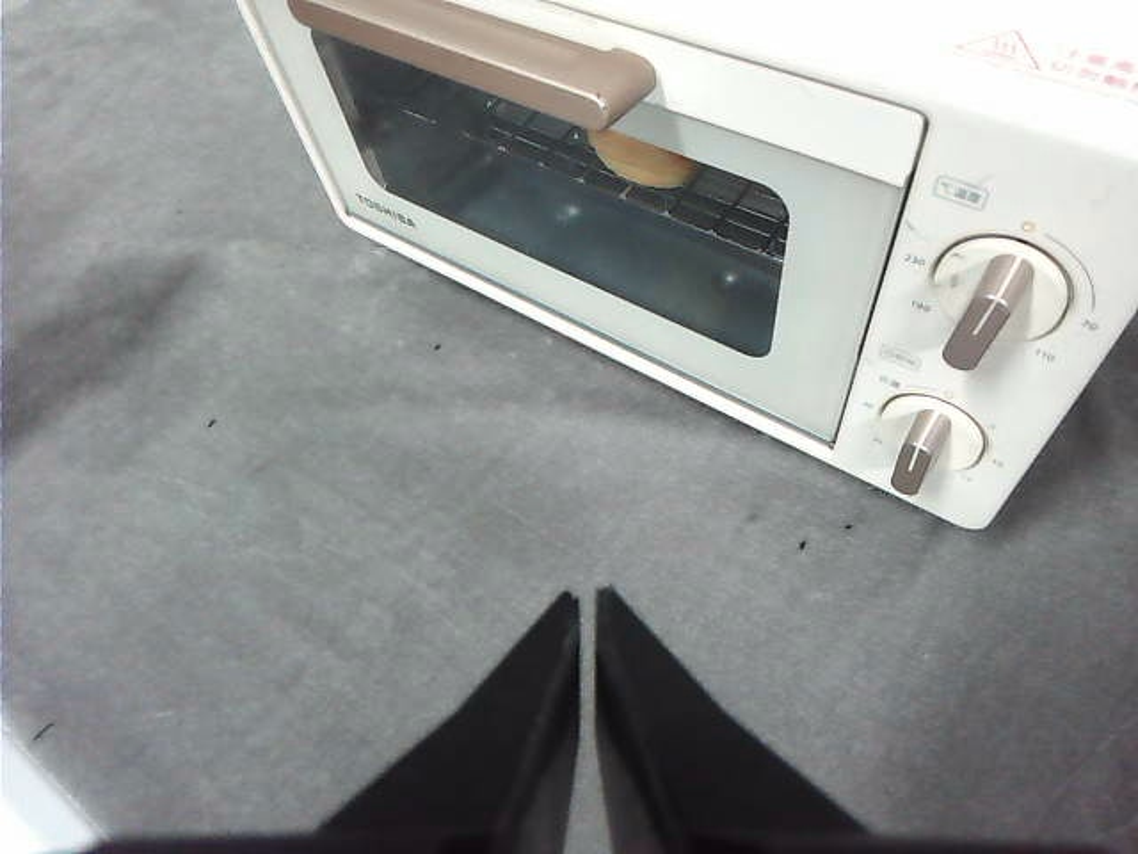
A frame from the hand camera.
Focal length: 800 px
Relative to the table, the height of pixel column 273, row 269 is 0.0 in.
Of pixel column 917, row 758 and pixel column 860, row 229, pixel column 917, row 758 is lower.
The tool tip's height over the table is 8.5 in.
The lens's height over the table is 13.2 in.
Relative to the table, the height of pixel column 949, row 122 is 7.8 in.
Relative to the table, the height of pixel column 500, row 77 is 7.3 in.
